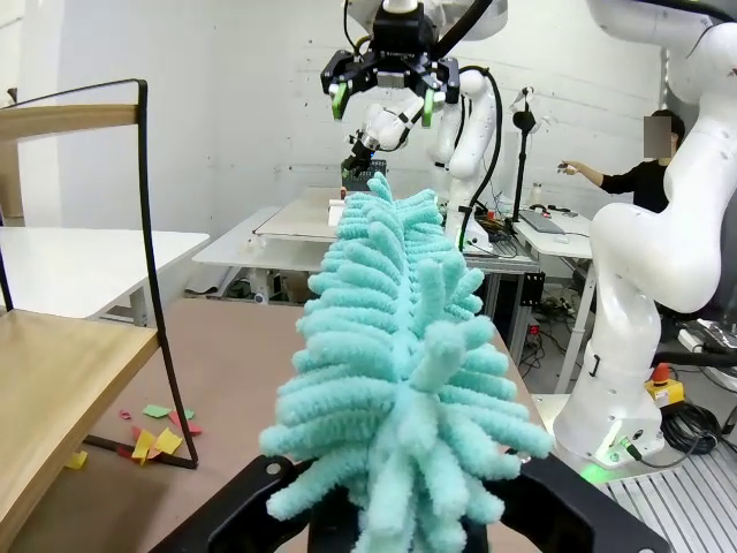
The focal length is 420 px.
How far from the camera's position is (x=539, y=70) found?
281.3 cm

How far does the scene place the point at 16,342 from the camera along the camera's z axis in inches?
10.45

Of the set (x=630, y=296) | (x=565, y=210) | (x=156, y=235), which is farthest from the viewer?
(x=565, y=210)

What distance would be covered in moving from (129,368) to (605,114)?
3.724 metres

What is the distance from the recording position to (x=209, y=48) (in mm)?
2522

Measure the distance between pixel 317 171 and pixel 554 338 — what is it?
2.114 metres

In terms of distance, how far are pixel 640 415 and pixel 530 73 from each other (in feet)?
10.040

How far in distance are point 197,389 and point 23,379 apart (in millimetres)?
280

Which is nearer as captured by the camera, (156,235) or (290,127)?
(156,235)

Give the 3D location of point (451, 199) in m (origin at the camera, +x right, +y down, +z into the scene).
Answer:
(0.330, -0.333, 1.621)

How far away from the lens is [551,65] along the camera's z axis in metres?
2.790

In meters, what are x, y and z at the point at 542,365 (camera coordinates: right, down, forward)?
(1.030, 0.490, 2.300)

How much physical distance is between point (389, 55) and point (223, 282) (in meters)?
2.489

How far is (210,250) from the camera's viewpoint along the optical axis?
1767 mm

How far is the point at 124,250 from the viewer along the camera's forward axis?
3.301 ft

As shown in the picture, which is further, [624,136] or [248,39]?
[624,136]

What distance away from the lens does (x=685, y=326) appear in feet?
2.711

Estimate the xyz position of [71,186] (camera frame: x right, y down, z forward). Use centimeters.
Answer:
(-126.2, -41.2, 141.7)

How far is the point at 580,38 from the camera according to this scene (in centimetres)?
268.3

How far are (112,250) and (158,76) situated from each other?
150.3 centimetres

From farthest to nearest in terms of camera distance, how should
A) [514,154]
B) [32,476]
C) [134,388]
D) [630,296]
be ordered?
[514,154] → [630,296] → [134,388] → [32,476]

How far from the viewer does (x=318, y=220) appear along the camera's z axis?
170.7cm
